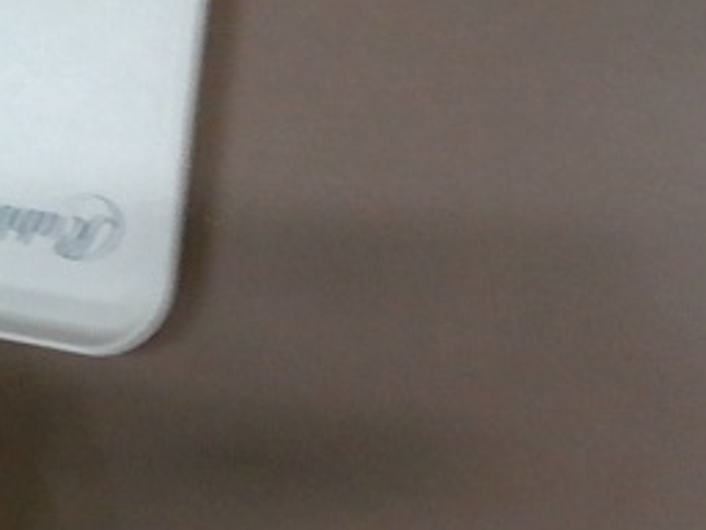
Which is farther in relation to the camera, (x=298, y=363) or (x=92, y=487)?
(x=92, y=487)

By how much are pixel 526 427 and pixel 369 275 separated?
84mm

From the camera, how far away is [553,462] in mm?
402

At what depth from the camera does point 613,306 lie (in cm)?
39.2

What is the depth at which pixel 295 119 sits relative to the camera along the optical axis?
0.42m

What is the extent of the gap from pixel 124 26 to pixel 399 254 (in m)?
0.14

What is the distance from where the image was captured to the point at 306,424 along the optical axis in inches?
16.81

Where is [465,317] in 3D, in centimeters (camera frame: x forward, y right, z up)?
(40.7, 4.4, -2.0)

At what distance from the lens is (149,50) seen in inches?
16.88

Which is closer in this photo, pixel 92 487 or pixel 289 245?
pixel 289 245

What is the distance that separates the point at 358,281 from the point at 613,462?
0.12 meters

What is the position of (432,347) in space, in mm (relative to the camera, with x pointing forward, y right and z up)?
(411, 31, -32)

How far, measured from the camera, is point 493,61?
1.303ft

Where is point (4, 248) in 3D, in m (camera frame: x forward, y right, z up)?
(0.452, -0.143, 0.006)

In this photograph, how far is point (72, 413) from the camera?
1.487ft

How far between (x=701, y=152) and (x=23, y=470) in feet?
1.01

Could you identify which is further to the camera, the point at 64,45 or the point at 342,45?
the point at 64,45

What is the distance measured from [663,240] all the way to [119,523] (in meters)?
0.25

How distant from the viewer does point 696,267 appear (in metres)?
0.38

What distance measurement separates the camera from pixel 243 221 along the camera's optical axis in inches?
16.81

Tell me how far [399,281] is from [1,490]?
0.20 metres
